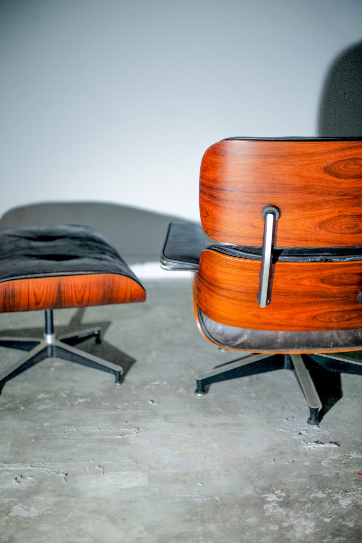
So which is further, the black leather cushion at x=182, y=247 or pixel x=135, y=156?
Pixel x=135, y=156.
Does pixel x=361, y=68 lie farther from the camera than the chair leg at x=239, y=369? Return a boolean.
True
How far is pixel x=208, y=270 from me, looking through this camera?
210cm.
